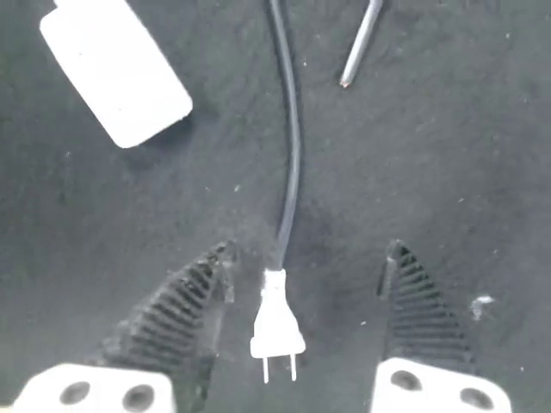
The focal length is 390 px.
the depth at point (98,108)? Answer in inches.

5.4

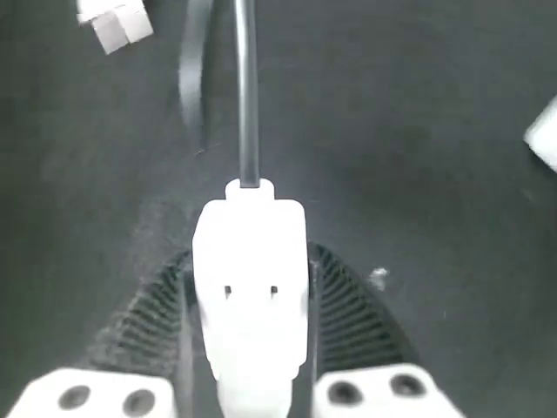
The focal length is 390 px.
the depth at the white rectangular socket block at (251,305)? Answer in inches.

4.4

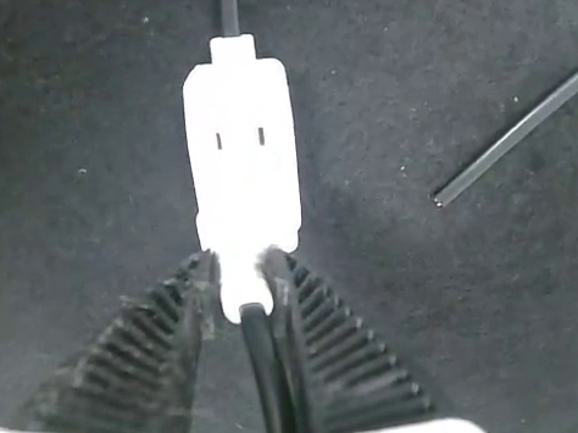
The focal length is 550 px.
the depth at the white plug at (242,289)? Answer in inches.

5.1

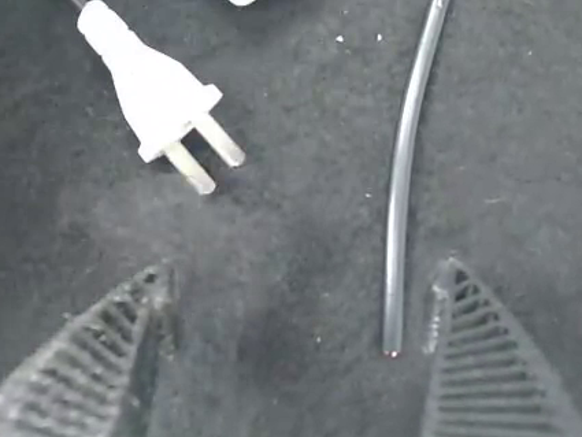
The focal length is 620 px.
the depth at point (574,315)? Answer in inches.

6.4

